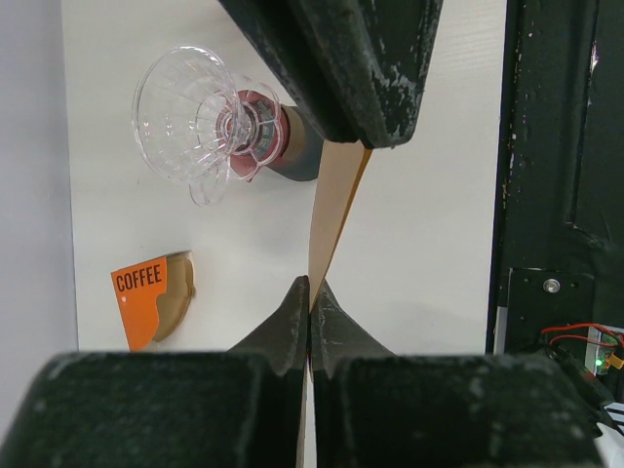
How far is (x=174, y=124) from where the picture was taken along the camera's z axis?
332 mm

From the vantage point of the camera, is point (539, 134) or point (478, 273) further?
point (478, 273)

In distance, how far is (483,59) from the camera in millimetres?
387

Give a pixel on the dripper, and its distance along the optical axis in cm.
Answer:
(190,121), 34.4 cm

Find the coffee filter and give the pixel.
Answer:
(338,200)

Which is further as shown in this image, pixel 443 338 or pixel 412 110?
pixel 443 338

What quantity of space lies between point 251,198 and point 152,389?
498 millimetres

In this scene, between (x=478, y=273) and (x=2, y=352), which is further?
(x=2, y=352)

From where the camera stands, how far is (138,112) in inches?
12.38

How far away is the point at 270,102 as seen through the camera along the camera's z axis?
1.151 feet

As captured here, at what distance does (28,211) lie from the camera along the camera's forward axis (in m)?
0.646

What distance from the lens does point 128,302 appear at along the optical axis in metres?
0.563

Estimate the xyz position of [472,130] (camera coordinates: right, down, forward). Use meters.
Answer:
(0.165, -0.112, 0.397)

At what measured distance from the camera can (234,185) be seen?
531 millimetres

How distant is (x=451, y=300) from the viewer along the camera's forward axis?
0.421m

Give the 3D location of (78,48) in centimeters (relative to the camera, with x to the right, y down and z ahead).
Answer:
(-40.8, -32.4, 64.8)

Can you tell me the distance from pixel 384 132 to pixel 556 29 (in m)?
0.395

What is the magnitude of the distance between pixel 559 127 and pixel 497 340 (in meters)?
0.223

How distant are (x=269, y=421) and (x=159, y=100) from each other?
1.084ft
